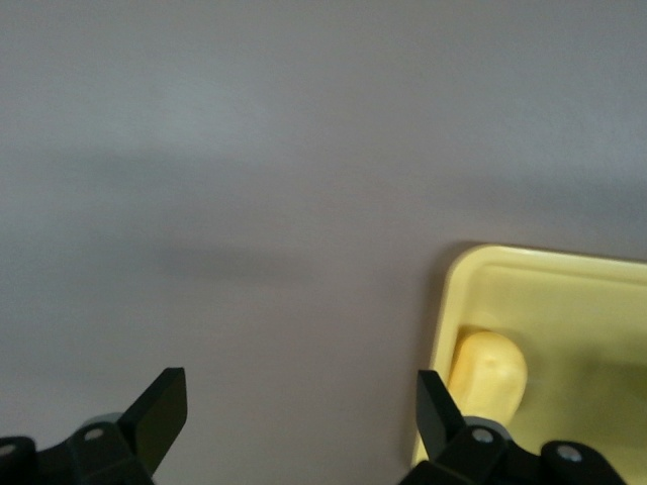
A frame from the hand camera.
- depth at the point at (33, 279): 17 in.
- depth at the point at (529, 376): 15 in.
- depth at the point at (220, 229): 15 in.
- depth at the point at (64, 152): 16 in.
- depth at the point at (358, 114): 14 in.
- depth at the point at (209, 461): 18 in.
